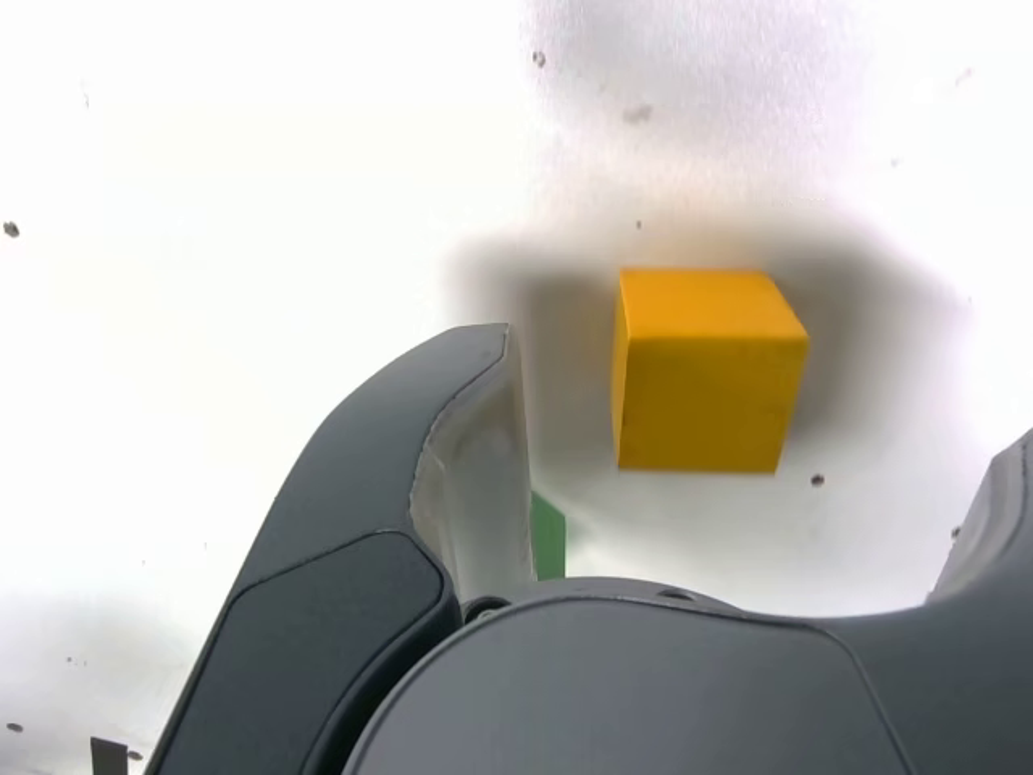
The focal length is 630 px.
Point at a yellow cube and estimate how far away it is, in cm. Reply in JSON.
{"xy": [710, 380], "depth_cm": 14.8}
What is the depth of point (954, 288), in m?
0.171
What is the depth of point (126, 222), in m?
0.180
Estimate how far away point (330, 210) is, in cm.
17.4
